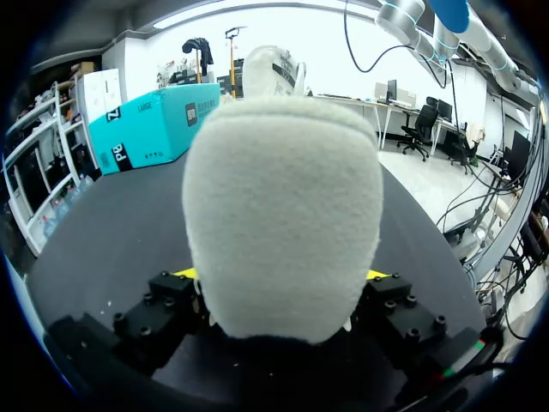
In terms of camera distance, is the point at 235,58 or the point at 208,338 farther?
the point at 235,58

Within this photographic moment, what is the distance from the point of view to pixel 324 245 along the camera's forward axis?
0.046 m

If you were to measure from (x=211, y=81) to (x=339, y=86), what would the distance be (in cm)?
206.8

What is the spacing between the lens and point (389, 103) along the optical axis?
234.9 cm

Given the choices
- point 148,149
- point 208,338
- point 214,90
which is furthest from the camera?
point 214,90

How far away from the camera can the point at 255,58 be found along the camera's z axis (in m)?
0.108

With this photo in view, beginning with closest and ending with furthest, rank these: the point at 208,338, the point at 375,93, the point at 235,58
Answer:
the point at 208,338, the point at 235,58, the point at 375,93

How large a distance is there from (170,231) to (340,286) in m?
0.180

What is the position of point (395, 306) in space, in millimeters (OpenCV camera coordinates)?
(48, 43, 54)

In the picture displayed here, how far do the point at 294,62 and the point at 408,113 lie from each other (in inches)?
131.69

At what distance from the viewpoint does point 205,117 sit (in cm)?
46.2

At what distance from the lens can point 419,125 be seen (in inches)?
79.23

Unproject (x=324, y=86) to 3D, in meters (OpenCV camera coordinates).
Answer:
(0.765, -1.916, 2.490)

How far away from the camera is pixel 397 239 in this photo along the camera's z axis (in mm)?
152

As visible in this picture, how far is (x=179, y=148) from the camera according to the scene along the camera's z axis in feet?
1.112

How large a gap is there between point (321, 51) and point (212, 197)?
3.264 meters

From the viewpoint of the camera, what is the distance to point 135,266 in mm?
127

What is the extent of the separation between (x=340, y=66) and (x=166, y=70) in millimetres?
3087

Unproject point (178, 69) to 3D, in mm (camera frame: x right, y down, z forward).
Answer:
(-1792, -2368, 2222)

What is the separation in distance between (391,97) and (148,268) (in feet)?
11.229

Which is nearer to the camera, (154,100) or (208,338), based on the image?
(208,338)

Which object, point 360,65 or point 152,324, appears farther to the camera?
point 360,65

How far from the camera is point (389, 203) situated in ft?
0.652
